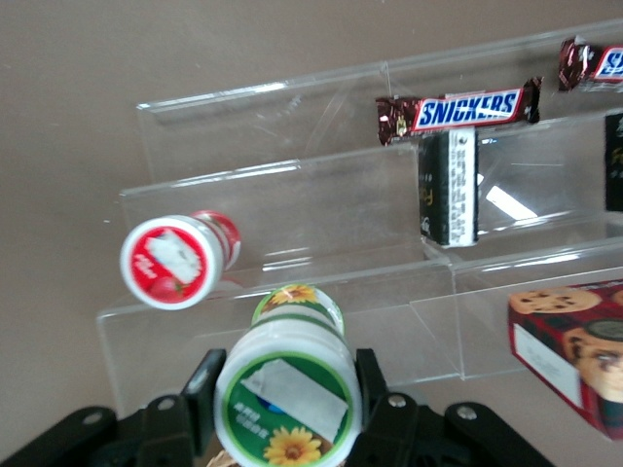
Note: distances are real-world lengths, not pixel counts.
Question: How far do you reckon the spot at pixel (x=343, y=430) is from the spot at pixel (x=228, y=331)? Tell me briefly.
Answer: Around 13.4 centimeters.

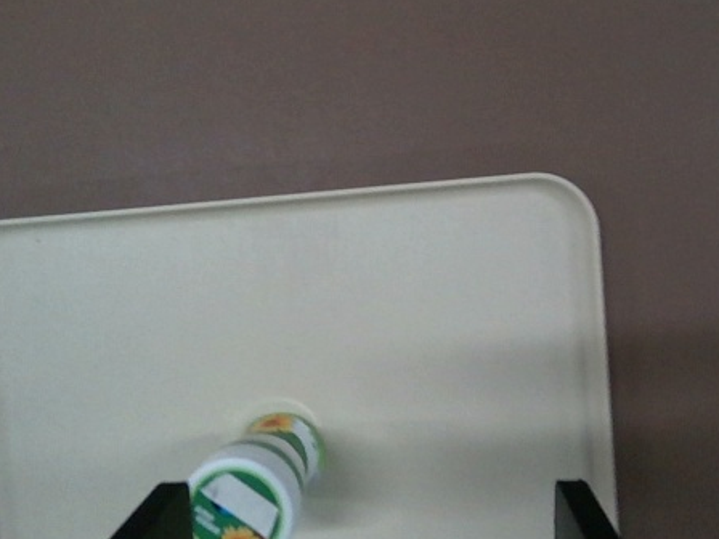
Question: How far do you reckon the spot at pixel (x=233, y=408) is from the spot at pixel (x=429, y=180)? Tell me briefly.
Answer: Around 18.0 centimeters.

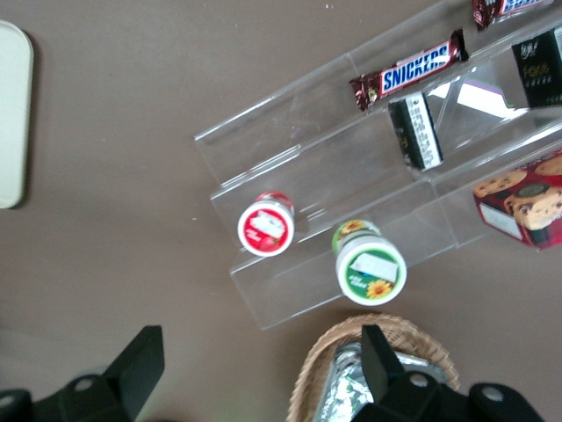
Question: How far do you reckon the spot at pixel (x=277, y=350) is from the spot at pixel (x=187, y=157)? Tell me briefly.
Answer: Around 33.8 centimeters.

